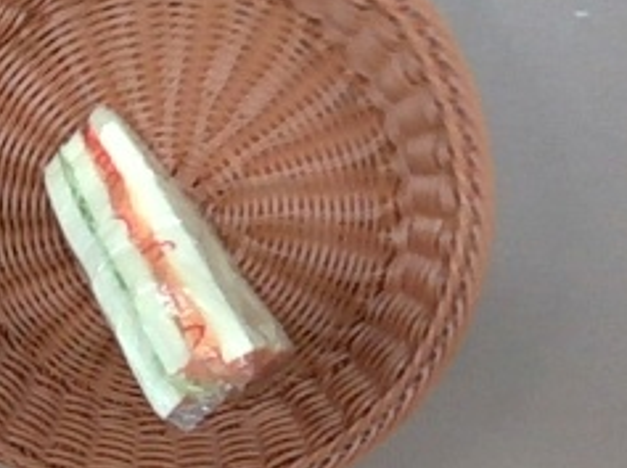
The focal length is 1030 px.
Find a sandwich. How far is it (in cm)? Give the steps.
Position in the image: (162, 263)
Edges: (99, 301), (204, 226)
Size in pixels = √((204 - 99)² + (301 - 226)²) = 129 px
Actual size ≈ 5.6 cm
Distance = focal length × actual size / size in pixels = 1030 × 5.6 / 129 = 44.7 cm
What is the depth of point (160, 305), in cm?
42.5
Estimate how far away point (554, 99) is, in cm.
48.8
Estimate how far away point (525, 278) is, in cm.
51.6
